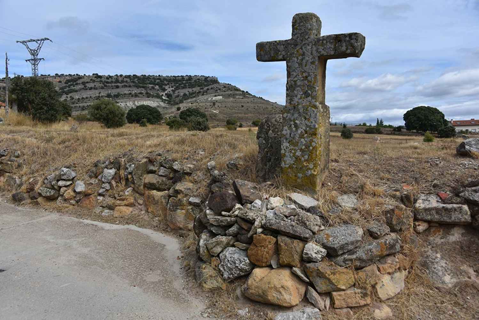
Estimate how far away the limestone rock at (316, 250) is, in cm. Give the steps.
Edge pixels: (302, 253), (327, 253)
True size ~ 29.0 cm
Size in pixels = 327 - 302 = 25 px
Focal length ~ 310 px
Depth = focal length * true size / size in pixels = 310 * 29.0 / 25 = 359.6 cm
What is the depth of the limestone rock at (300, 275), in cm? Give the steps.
Edge pixels: (292, 267), (309, 282)
True size ~ 27.0 cm
Size in pixels = sqrt((309 - 292)**2 + (282 - 267)**2) = 23 px
Depth = focal length * true size / size in pixels = 310 * 27.0 / 23 = 363.9 cm
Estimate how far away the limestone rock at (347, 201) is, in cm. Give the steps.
Edge pixels: (337, 201), (358, 201)
True size ~ 30.0 cm
Size in pixels = 358 - 337 = 21 px
Depth = focal length * true size / size in pixels = 310 * 30.0 / 21 = 442.9 cm
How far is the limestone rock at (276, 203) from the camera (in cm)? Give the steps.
Edge pixels: (267, 203), (284, 203)
True size ~ 23.1 cm
Size in pixels = 284 - 267 = 17 px
Depth = focal length * true size / size in pixels = 310 * 23.1 / 17 = 421.2 cm
